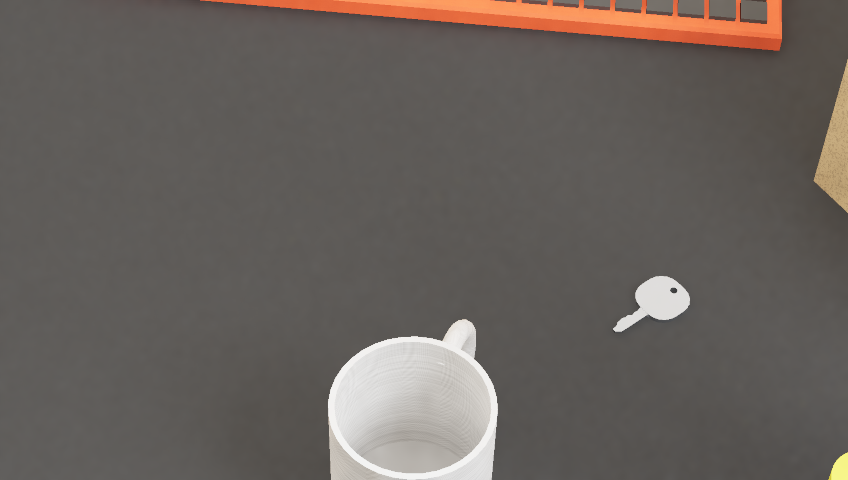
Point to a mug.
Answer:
(414,411)

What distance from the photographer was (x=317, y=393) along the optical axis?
3.240ft

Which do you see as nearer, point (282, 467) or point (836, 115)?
point (282, 467)

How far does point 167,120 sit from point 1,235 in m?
0.12

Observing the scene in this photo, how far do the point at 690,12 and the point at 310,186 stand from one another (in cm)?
25.9

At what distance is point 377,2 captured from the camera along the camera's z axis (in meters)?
1.15

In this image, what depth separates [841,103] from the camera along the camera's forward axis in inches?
40.43

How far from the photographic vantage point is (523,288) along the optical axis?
103.2 cm

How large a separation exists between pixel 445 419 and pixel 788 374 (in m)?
0.19

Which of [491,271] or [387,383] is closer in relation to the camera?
[387,383]

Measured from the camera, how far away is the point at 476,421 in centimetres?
91.8

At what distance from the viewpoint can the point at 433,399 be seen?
36.71 inches

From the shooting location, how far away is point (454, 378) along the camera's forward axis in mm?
910

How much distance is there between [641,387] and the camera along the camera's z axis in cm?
99.4

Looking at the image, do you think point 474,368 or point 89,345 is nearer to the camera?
point 474,368

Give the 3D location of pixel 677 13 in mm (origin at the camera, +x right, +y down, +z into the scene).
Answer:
(154, -138, 1145)

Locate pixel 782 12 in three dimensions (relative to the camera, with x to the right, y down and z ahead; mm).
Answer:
(222, -141, 1167)

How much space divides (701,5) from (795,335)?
0.23 meters
